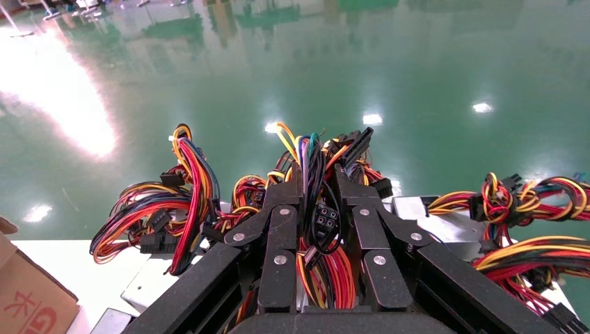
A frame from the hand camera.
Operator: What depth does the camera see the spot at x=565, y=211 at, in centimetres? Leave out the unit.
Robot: 27.6
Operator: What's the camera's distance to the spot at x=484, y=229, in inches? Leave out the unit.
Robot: 12.0
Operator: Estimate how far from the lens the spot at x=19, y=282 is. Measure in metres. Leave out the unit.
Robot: 0.374
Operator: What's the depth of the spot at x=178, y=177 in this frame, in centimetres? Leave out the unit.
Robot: 34.0
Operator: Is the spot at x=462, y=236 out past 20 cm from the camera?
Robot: Yep.
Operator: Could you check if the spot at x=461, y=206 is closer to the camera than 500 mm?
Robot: Yep.
